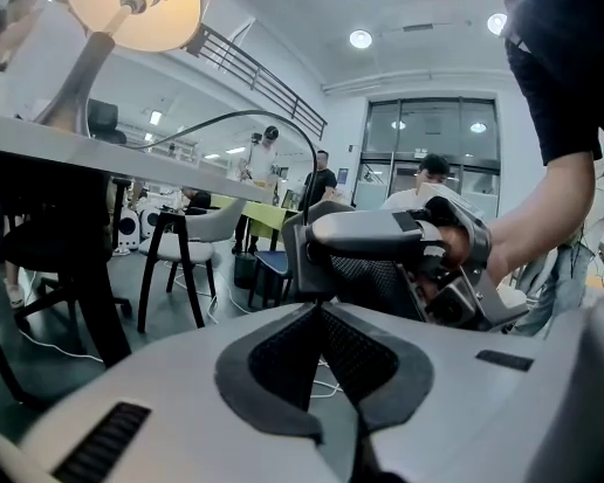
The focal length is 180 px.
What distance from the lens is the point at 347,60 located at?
3.24 m

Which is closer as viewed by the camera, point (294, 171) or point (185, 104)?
point (185, 104)

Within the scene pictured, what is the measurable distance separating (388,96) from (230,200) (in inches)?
195.05

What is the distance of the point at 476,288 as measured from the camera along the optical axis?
0.09 metres

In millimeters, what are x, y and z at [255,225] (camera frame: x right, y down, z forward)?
(-552, -189, 2083)

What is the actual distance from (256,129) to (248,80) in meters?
1.06

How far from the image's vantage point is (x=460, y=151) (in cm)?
281.3

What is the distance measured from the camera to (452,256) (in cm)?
11.5

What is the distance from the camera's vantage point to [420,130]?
3309 mm

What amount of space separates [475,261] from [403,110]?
548.4 cm

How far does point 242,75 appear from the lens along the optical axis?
252.4 centimetres

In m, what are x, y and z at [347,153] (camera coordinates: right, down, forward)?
(1.184, -2.326, 4.238)

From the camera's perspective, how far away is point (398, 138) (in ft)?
12.00

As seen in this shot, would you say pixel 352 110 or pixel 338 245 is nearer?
pixel 338 245

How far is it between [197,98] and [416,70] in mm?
4825

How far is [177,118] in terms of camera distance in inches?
120.03
